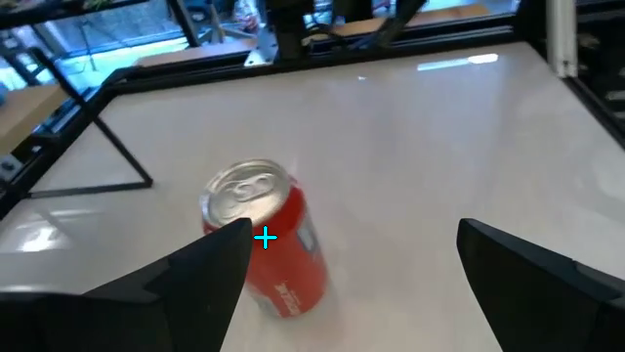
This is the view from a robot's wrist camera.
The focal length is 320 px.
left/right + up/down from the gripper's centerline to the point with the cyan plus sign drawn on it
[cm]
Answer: left 3.8, down 3.3
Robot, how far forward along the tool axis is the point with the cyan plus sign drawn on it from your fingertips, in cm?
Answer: 5.4
